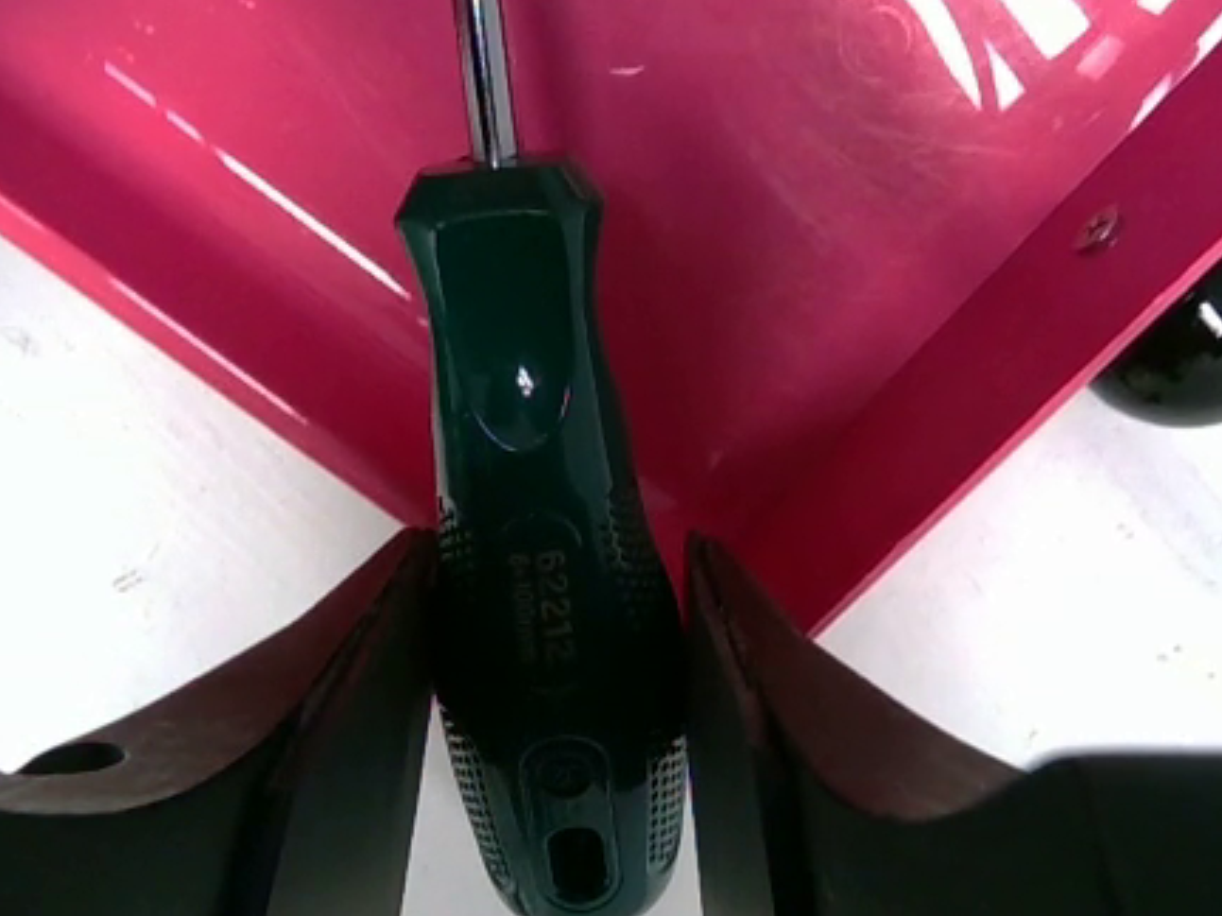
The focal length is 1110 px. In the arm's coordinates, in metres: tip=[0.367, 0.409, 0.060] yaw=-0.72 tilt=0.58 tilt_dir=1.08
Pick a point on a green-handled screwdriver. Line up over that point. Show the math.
Green-handled screwdriver: at (557, 656)
Spot straight below the gripper: (563, 557)
Gap right in the picture ≈ 0.004 m
Gap up in the picture ≈ 0.000 m
Picture right, in the arm's axes = (cos(yaw), sin(yaw)) = (cos(-0.72), sin(-0.72)) = (0.752, -0.659)
Picture up, in the arm's axes = (-sin(yaw), cos(yaw)) = (0.659, 0.752)
Move = gap right × picture right + gap up × picture up = 0.004 × (0.752, -0.659) + 0.000 × (0.659, 0.752) = (0.003, -0.003) m
Target = tip + move = (0.367, 0.409) + (0.003, -0.003) = (0.370, 0.406) m
Distance to move = √(0.003² + (-0.003)²) = 0.004 m
Lined up already (within 0.02 m)? 0.004 < 0.02, so yes
